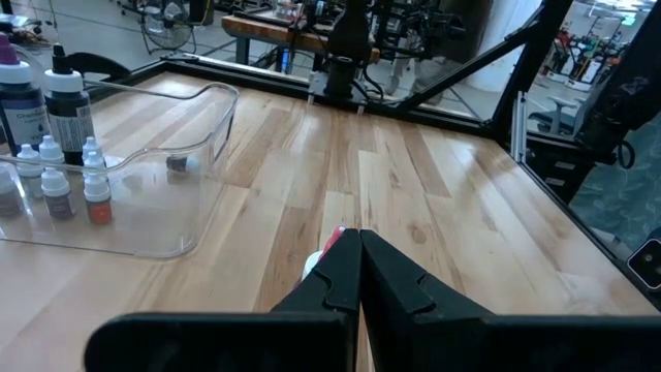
With scissors working down from the picture's top, which of the small bottle located at (56, 189) or the black cap located at (63, 68) do they reach first?
the black cap

On a round trip from its current spot to the small bottle located at (56, 189) and back, does the gripper's outbound leg head left in the camera view?
yes

For someone looking through this camera's viewfinder, is the small bottle located at (56, 189) on their right or left?
left

